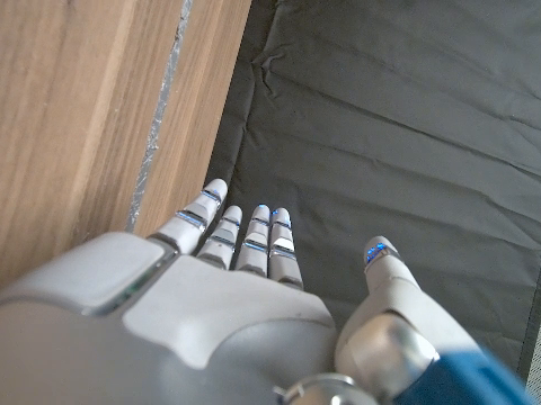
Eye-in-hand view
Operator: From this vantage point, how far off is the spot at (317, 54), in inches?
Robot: 20.8
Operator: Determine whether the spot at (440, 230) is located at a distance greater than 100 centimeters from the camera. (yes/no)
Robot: No.
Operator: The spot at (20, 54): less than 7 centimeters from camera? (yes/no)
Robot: No.
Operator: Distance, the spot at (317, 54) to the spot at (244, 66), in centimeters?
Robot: 15.4
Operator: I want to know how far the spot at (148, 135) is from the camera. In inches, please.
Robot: 9.5
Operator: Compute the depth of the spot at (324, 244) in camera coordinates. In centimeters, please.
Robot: 51.6
